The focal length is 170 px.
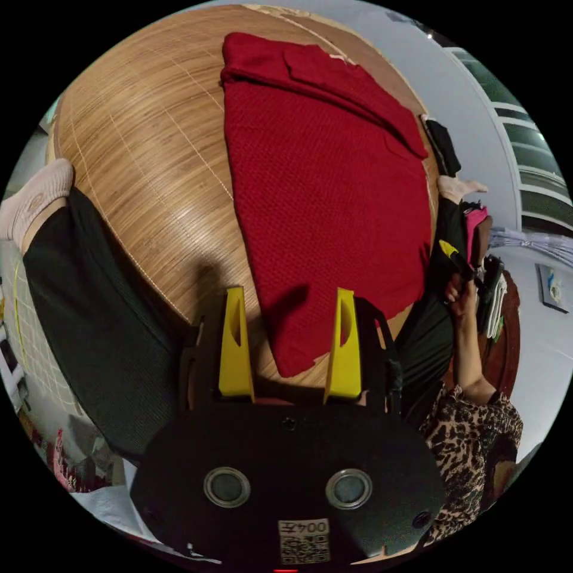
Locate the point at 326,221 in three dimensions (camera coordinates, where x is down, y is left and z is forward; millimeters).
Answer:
(-103, -55, 228)

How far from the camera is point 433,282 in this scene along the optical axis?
0.462m

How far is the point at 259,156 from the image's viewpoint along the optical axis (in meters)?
0.179

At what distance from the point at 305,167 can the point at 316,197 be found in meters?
0.049

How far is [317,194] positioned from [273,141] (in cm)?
10.1

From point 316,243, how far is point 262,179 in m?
0.114

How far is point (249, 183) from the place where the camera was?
0.186 meters

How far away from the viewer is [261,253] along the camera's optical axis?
209 millimetres

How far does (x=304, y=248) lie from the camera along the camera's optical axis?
225 mm

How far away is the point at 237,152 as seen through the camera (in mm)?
168

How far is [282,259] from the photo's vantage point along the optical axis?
0.218 meters

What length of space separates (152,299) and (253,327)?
144 mm

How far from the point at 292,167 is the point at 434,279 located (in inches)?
23.24

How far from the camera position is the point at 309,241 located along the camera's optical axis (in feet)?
0.744

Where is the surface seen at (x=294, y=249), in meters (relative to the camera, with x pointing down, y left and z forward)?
(-0.057, -0.008, 0.223)

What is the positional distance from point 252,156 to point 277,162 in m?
0.035

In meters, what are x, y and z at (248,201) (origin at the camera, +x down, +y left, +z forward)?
(-0.115, 0.051, 0.193)

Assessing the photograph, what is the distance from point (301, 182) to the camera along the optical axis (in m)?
0.207
